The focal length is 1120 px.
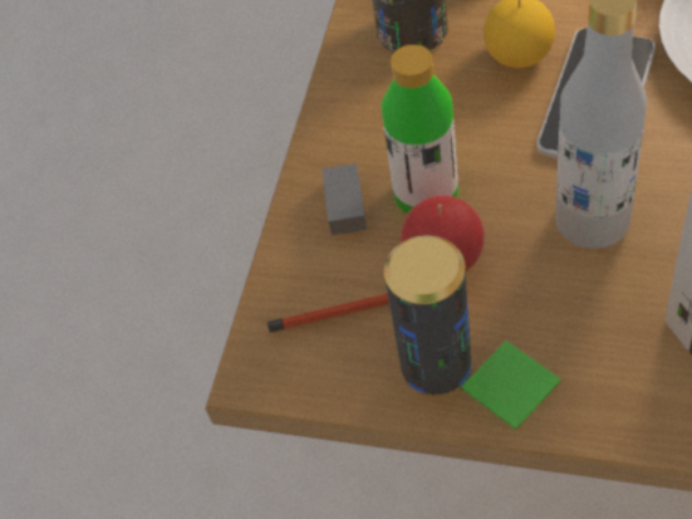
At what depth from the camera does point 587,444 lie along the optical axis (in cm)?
78.0

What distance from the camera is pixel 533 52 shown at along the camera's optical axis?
958mm

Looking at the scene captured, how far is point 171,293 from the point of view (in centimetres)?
181.1

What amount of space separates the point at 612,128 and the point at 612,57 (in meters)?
0.057

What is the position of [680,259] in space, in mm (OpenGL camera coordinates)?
(230, 0, -758)

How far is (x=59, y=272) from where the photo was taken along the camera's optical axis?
1864mm

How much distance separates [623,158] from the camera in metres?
0.789

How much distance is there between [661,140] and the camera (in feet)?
3.043

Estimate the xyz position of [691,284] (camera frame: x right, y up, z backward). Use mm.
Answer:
(238, -17, -758)

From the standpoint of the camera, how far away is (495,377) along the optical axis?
0.816 m

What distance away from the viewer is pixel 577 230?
33.97 inches

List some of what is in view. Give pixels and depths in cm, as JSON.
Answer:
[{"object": "pencil", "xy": [327, 313], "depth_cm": 86.1}, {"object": "can", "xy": [430, 313], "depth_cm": 72.1}]
